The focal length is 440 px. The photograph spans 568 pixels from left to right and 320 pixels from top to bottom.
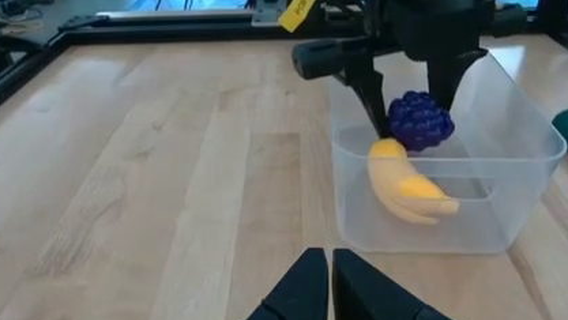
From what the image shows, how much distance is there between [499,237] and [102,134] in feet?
1.224

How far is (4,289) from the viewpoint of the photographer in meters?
0.280

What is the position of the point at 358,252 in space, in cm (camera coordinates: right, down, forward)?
(5.2, 6.4, 29.9)

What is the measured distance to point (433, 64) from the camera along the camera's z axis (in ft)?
1.170

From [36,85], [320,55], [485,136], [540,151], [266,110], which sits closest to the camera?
[540,151]

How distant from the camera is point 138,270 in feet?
0.956

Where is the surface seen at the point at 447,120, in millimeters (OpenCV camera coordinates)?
(128, -31, 345)

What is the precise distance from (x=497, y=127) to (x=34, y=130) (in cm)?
44.3

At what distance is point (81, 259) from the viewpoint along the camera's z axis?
0.302 metres

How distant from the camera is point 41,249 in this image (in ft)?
1.018

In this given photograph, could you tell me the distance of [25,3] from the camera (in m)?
3.861

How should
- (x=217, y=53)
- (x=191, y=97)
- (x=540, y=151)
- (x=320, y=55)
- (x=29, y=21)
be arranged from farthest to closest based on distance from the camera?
(x=29, y=21)
(x=217, y=53)
(x=191, y=97)
(x=320, y=55)
(x=540, y=151)

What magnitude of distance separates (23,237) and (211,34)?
43.9 centimetres

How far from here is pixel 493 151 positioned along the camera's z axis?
34.7cm

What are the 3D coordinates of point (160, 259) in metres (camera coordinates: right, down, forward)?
(-0.085, 0.068, 0.300)

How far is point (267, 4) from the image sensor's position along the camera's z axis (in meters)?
0.738

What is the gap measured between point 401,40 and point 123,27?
1.711 ft

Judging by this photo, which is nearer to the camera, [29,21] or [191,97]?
[191,97]

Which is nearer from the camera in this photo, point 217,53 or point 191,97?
point 191,97

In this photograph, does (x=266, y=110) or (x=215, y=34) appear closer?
(x=266, y=110)

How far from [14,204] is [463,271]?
34.6 centimetres

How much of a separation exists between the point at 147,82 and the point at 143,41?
15.8cm

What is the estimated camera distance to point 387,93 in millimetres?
424
